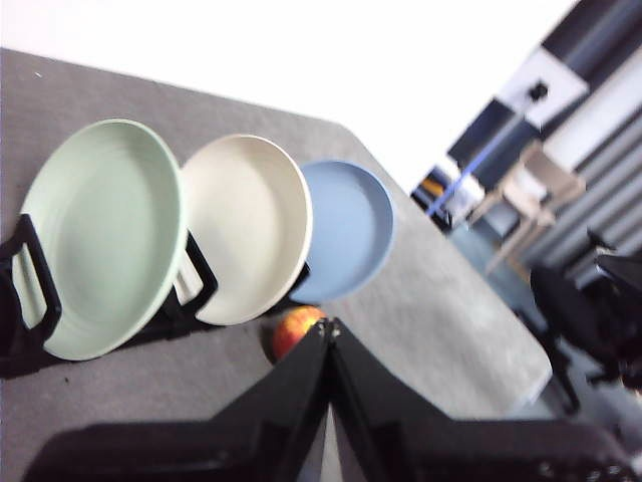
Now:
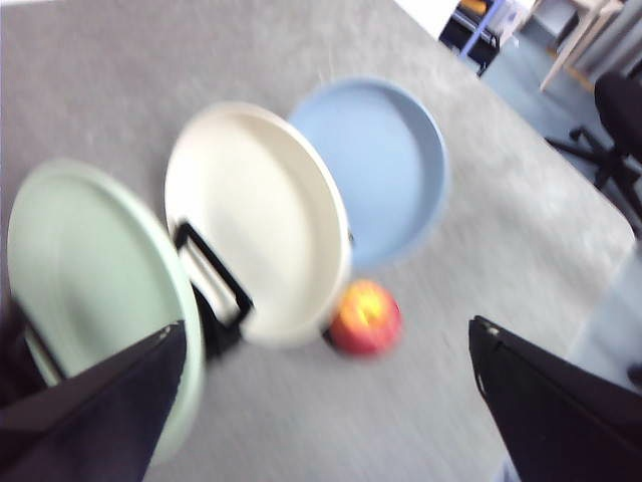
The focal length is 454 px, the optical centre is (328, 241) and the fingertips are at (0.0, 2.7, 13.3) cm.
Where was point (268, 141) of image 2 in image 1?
[262, 163]
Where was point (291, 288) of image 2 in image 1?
[250, 282]
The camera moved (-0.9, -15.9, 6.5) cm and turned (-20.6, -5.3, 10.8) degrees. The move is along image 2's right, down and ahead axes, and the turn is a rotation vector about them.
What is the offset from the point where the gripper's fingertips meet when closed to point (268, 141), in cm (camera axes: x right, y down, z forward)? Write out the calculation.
Same point in image 1: (262, 163)
Lens distortion: small
Without the rotation = (262, 163) rotated by (20.6, 5.3, -10.8) degrees = (267, -9)
Disparity in y = -9 - 141 = -150 px
Pixels from centre = -9 - 241 = -250 px
Depth = (focal length * move down - pixels from centre * move ahead) / disparity = (454 * (-15.9) - (-250) * 6.5) / (-150) = (-7218.6 - (-1625)) / (-150) = -5593.6 / (-150) = 37.3 cm
Right of the camera = (x - centre x) * depth / focal length = (268 - 328) * 37.3 / 454 = -4.9 cm
Down from the camera = (y - centre y) * depth / focal length = (141 - 241) * 37.3 / 454 = -8.2 cm
From the fingertips = (right, down, depth) - fingertips = (-4.9, -8.2, 37.3) - (0.0, 2.7, 13.3) = (-4.9, -10.9, 24.0) cm
Is that point where the fingertips would close? no
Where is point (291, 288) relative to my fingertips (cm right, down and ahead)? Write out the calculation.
Same point in image 1: (250, 282)
Lens distortion: small
Without the rotation = (250, 282) rotated by (20.6, 5.3, -10.8) degrees = (285, 127)
Disparity in y = 127 - 288 = -161 px
Pixels from centre = 127 - 241 = -114 px
Depth = (focal length * move down - pixels from centre * move ahead) / disparity = (454 * (-15.9) - (-114) * 6.5) / (-161) = (-7218.6 - (-741)) / (-161) = -6477.6 / (-161) = 40.2 cm
Right of the camera = (x - centre x) * depth / focal length = (291 - 328) * 40.2 / 454 = -3.3 cm
Down from the camera = (y - centre y) * depth / focal length = (288 - 241) * 40.2 / 454 = 4.2 cm
From the fingertips = (right, down, depth) - fingertips = (-3.3, 4.2, 40.2) - (0.0, 2.7, 13.3) = (-3.3, 1.5, 26.9) cm
Is that point where the fingertips would close? no
